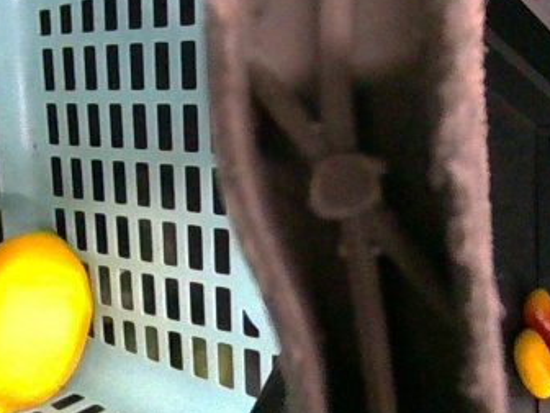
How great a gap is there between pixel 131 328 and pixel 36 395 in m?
0.053

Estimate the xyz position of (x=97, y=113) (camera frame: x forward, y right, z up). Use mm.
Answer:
(305, -83, 43)

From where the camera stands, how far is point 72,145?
0.318 metres

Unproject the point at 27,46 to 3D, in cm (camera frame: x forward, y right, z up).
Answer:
(32.2, -12.3, 7.9)

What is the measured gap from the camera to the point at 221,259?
27.7 centimetres

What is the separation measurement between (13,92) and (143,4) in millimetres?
94

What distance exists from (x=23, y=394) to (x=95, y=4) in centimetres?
17.8

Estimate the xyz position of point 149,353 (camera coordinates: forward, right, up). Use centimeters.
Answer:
(31.2, -6.0, -7.1)

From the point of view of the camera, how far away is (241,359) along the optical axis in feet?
0.925

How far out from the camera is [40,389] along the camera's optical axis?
0.296 meters

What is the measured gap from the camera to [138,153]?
29.4 cm

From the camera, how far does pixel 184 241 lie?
0.945 feet

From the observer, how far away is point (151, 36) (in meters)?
0.277

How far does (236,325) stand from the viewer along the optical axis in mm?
280

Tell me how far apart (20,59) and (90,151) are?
0.062 meters

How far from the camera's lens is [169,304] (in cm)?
30.2
